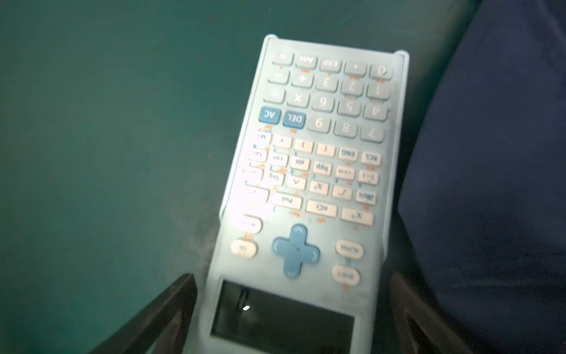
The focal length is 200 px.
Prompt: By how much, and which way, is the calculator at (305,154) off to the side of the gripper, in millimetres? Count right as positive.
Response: +11

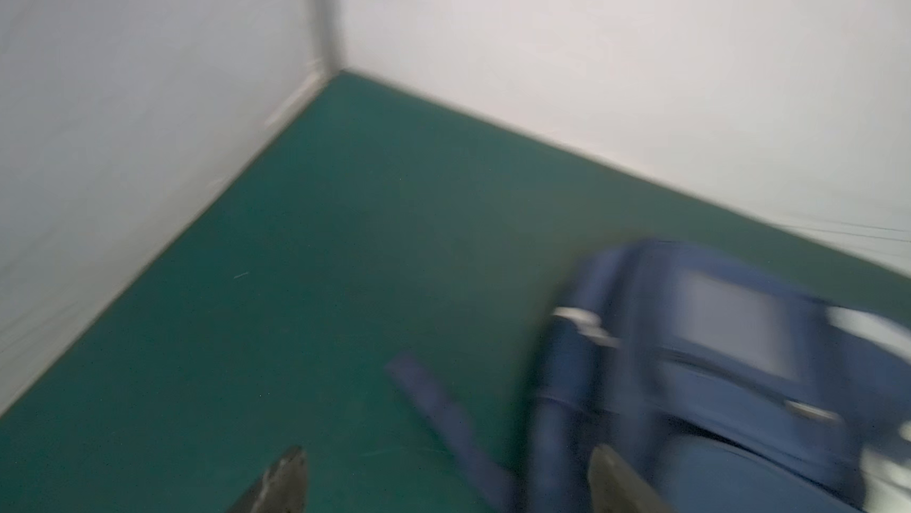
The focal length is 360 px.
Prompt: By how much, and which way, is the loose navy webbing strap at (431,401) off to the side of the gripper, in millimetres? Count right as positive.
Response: -13

